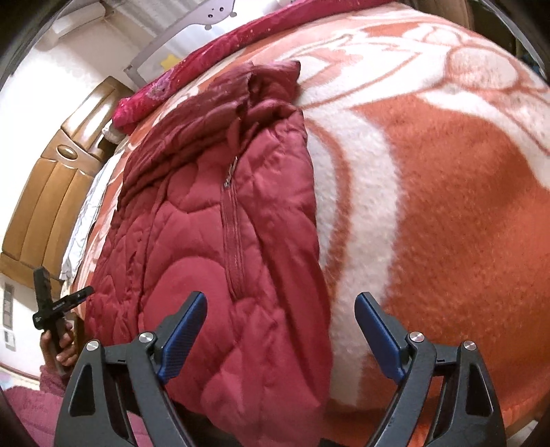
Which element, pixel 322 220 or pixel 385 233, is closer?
pixel 385 233

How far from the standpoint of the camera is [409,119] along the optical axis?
6.49 inches

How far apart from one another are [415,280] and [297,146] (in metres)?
0.14

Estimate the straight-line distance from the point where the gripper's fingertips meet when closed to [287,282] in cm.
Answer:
1.0

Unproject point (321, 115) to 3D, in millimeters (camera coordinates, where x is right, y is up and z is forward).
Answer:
(55, 156, 237)

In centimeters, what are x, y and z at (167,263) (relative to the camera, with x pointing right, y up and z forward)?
(-11.0, -2.8, 18.8)

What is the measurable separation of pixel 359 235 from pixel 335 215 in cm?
2.7

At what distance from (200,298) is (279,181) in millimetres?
105

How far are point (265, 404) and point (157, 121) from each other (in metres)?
1.00

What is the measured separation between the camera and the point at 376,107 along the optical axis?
19.5 centimetres

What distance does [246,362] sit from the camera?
0.369 feet

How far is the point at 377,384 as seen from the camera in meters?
0.10

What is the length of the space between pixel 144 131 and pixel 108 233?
678mm

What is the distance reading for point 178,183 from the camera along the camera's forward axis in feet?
0.85

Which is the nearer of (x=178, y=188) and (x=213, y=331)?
(x=213, y=331)

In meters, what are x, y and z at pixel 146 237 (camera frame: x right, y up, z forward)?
(-0.173, -0.001, 0.238)

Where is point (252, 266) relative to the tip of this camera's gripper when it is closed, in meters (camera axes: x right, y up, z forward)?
(-0.020, 0.015, 0.020)

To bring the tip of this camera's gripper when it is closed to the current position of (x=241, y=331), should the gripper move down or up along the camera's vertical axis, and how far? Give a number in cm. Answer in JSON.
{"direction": "down", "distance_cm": 2.5}

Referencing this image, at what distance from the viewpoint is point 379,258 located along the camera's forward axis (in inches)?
5.29

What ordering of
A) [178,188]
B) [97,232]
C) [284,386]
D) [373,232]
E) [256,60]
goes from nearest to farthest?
[284,386]
[373,232]
[178,188]
[256,60]
[97,232]

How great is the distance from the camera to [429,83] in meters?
0.17

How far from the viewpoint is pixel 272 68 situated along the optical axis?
0.25m

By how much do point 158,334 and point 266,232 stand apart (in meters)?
0.10

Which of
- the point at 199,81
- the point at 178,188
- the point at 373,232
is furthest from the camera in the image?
the point at 199,81

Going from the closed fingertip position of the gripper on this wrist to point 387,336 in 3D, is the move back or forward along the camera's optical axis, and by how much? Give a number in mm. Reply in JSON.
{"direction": "back", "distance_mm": 57}

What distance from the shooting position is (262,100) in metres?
0.25
